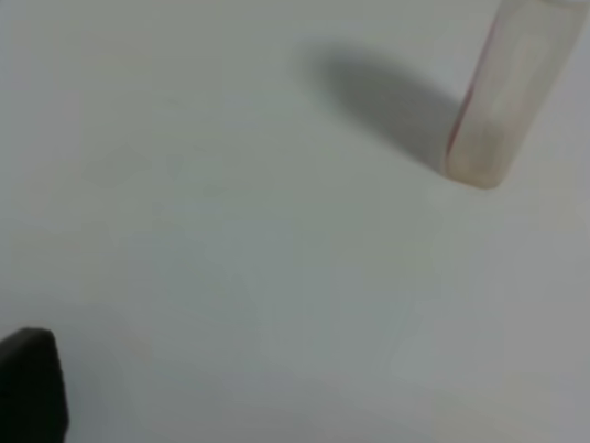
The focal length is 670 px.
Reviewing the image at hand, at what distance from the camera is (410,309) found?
392 mm

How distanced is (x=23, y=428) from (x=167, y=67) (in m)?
0.403

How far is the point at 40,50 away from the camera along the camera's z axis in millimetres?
486

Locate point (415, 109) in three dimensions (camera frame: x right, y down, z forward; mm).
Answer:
(86, -80, 476)

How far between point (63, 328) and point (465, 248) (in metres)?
0.242

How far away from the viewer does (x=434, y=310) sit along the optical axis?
0.393 m

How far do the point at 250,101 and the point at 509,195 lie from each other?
188mm

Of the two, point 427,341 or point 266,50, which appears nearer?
point 427,341

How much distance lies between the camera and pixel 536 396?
1.205 feet

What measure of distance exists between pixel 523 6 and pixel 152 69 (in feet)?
0.863

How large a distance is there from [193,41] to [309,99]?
0.101 metres

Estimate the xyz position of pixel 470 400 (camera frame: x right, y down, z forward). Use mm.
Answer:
(95, 97, 364)

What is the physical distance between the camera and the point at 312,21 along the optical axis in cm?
51.9

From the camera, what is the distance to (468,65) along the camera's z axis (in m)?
0.503

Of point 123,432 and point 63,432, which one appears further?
point 123,432

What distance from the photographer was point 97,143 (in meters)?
0.444

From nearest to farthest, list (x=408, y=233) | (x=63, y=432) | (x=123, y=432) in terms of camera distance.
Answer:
1. (x=63, y=432)
2. (x=123, y=432)
3. (x=408, y=233)

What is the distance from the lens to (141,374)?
1.177 ft

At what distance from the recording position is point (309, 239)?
0.414 metres

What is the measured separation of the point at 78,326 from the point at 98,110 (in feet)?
0.526

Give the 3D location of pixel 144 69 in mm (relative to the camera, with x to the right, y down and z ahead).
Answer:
(-108, -109, 481)

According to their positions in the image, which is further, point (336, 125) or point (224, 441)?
point (336, 125)

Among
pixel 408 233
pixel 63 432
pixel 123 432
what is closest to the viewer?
pixel 63 432
